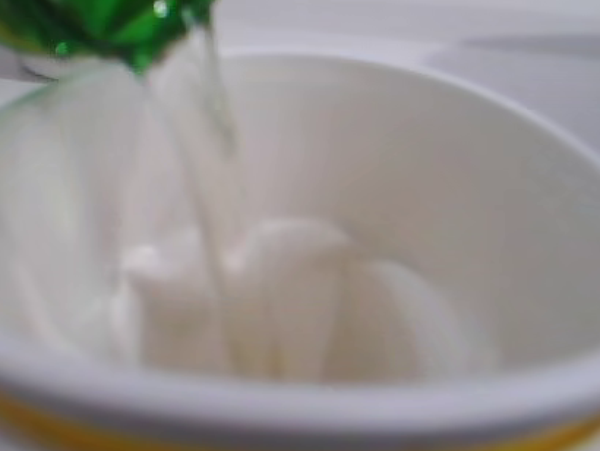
Looking through the camera, the spot at x=400, y=37 is about 370 mm away.
The spot at x=460, y=54 has a depth from the camera of 351 mm.
In this image, the depth of the spot at x=518, y=3 is roughly 398 mm.
Taking depth into account, the spot at x=514, y=54 and the spot at x=559, y=59 are 20 mm apart.
The depth of the spot at x=397, y=35 is 371 mm.
The actual distance between the spot at x=397, y=35 and the spot at x=460, y=54 is close to 37 mm.
The vector from the spot at x=400, y=37 to the spot at x=518, y=3 has a length of 78 mm.
